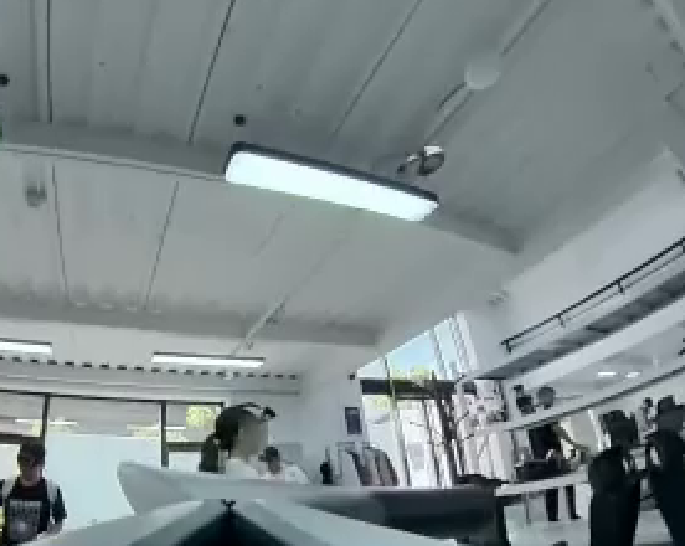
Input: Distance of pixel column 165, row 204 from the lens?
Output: Approximately 2.050 m.
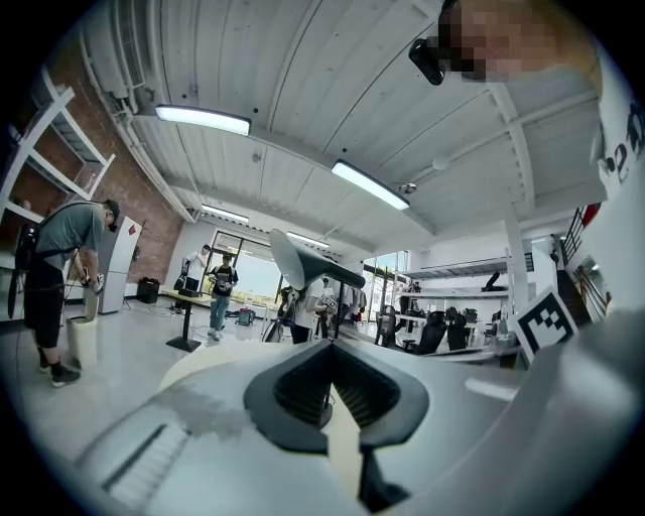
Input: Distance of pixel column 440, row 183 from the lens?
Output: Approximately 1.669 m.
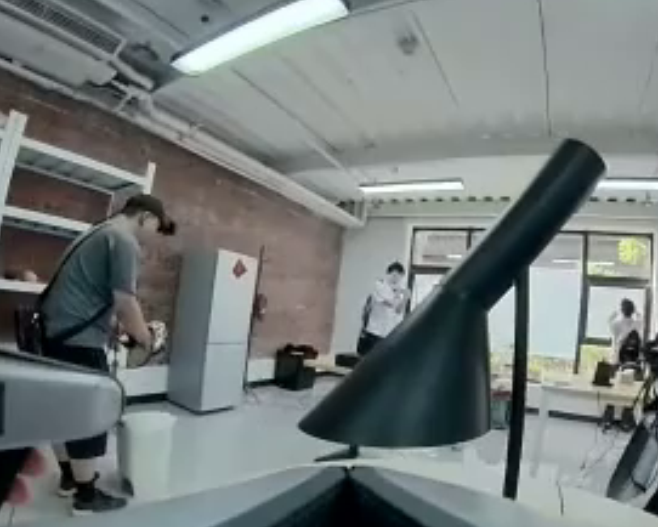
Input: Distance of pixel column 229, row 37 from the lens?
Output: Approximately 1.785 m.
